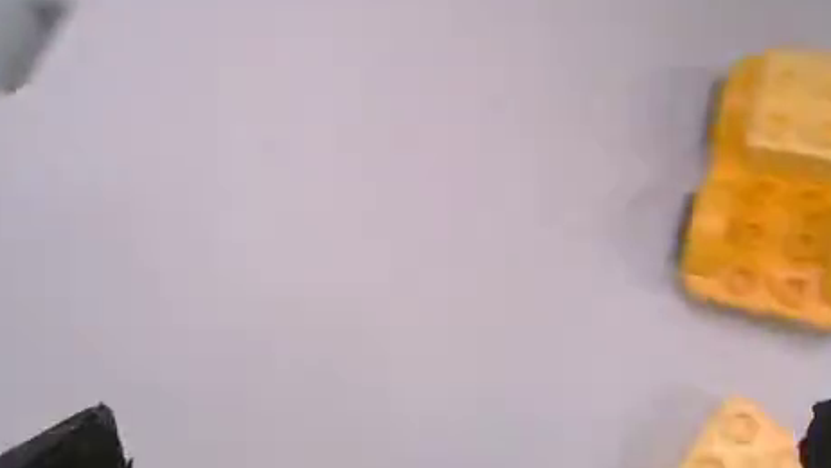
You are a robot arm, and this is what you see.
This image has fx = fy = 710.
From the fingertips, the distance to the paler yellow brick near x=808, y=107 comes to 19 cm.
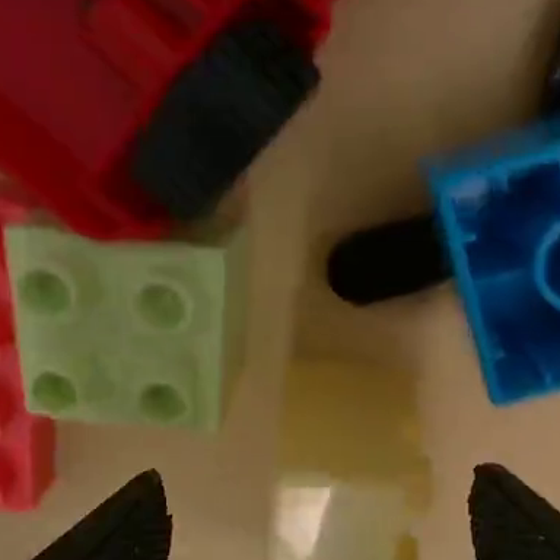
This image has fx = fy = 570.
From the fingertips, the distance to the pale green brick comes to 4 cm.
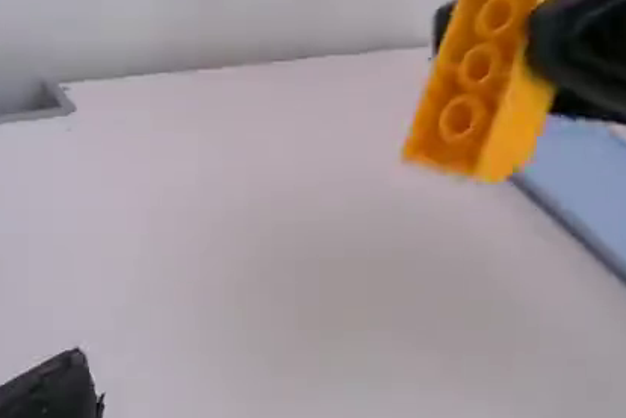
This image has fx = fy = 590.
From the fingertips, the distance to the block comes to 10 cm.
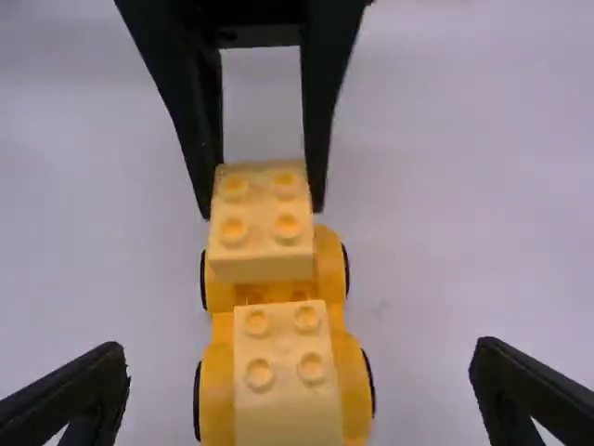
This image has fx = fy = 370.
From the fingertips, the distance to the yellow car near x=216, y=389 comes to 4 cm.
